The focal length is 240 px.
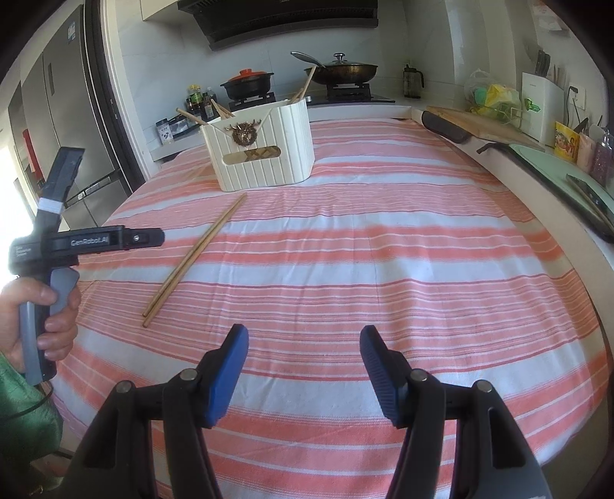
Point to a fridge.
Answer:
(57, 134)

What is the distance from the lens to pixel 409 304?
0.563 ft

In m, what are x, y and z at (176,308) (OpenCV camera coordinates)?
(-0.123, 0.042, 0.204)

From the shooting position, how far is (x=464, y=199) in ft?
0.87

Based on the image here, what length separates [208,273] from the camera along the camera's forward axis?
233mm

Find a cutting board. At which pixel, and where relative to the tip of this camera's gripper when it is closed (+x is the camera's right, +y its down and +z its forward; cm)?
(479, 123), offset (40.8, -36.7, 22.5)

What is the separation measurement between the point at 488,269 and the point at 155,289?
35.6 cm

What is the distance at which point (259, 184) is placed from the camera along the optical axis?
359 millimetres

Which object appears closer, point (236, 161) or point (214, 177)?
point (236, 161)

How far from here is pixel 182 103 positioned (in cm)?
92.9

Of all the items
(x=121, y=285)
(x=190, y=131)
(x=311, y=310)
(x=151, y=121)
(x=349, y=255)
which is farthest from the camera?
(x=190, y=131)

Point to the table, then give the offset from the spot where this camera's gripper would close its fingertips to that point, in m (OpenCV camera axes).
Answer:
(422, 250), offset (0.116, -0.052, 0.082)

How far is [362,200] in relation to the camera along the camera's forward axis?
290 millimetres

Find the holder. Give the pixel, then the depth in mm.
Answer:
(265, 153), 321 mm

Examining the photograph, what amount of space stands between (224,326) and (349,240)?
0.482 ft

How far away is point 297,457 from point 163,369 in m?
0.13

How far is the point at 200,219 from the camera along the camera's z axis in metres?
0.33

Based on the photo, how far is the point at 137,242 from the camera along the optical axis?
0.17m

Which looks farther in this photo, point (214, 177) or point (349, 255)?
point (214, 177)

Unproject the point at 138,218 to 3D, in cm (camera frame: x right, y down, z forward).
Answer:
(-33.2, -9.4, 38.6)

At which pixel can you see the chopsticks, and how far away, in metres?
(195, 257), 0.255 metres

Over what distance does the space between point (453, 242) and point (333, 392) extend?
0.19 metres
